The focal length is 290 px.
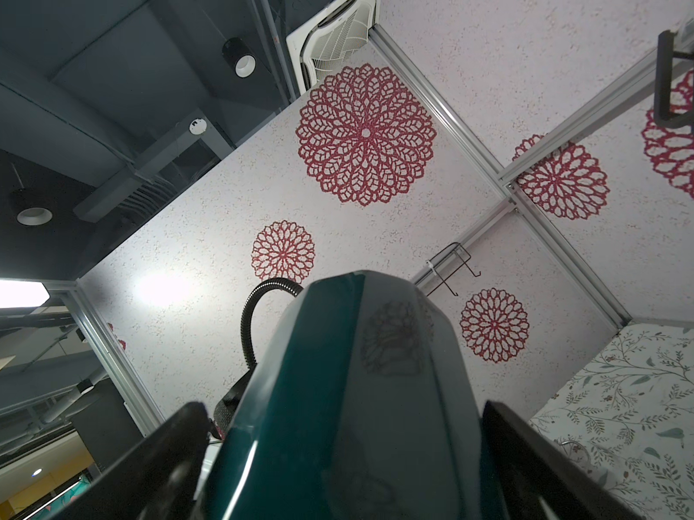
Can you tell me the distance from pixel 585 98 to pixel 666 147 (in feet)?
0.438

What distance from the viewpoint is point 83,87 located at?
2229mm

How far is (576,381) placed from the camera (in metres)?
0.636

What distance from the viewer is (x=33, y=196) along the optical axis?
1.736m

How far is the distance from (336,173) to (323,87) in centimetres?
24.0

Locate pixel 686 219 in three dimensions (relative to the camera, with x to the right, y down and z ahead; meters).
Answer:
(0.553, -0.063, 0.473)

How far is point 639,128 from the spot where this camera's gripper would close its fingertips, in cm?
62.4

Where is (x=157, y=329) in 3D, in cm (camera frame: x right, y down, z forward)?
(-48.9, 16.6, 75.0)

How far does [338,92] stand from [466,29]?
0.350 metres

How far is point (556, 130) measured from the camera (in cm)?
52.2

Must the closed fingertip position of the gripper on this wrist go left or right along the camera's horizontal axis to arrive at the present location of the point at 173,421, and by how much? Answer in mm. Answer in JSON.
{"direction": "left", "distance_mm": 47}

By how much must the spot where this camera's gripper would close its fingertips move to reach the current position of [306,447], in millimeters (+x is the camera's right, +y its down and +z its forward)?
(-8, -10, -31)

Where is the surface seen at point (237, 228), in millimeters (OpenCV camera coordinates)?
(-291, -81, 772)

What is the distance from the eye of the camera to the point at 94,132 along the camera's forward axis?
7.305ft

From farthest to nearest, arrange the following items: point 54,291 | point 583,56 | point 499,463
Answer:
point 54,291 → point 583,56 → point 499,463

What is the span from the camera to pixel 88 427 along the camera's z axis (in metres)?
0.821

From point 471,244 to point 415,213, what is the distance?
16.0 centimetres

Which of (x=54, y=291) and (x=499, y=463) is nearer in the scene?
(x=499, y=463)

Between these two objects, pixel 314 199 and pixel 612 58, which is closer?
pixel 612 58

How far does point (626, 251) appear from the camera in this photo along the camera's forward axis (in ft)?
1.968

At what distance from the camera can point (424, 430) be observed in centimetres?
7.4

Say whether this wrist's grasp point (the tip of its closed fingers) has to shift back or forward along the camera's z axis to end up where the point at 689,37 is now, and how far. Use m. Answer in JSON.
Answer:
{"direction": "forward", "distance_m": 0.226}

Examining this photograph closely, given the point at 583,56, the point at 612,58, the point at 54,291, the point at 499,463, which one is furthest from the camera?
the point at 54,291

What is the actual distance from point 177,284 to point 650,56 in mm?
964

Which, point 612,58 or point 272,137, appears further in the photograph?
point 272,137

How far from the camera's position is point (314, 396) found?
2.91 inches

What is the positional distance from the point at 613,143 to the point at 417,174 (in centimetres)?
39.2
